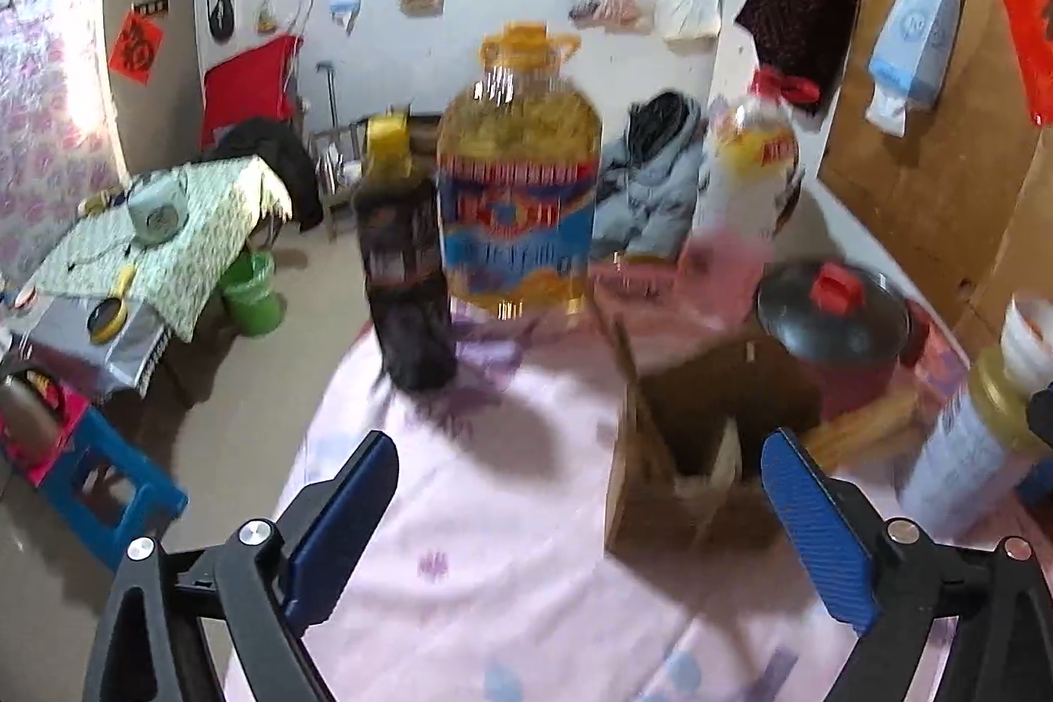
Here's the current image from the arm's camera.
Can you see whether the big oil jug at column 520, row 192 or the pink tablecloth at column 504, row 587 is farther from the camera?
The big oil jug
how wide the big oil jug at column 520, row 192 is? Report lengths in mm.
157 millimetres
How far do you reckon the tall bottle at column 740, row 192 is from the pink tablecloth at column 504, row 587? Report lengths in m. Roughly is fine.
0.42 metres
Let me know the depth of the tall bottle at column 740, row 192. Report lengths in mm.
444 millimetres
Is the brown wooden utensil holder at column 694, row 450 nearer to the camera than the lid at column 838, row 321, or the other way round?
The brown wooden utensil holder
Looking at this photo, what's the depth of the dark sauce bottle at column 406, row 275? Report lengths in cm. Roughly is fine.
37 centimetres
